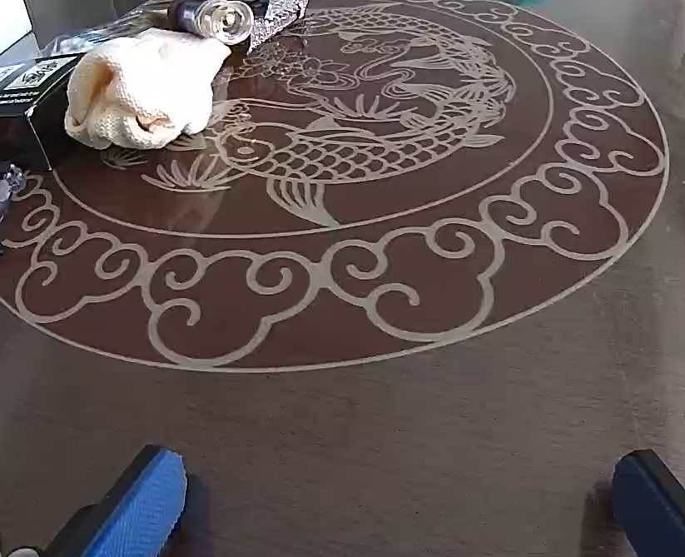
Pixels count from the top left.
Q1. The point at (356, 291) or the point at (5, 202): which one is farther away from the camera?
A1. The point at (5, 202).

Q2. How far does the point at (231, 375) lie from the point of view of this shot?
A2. 13.4 centimetres.

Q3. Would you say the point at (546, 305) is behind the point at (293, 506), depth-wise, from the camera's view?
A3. Yes.

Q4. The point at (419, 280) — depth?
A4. 15.1 centimetres.

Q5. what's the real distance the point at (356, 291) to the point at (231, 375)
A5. 4.3 centimetres.

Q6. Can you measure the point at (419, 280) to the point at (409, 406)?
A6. 4.2 centimetres.

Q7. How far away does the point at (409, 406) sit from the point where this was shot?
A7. 12.5 centimetres.

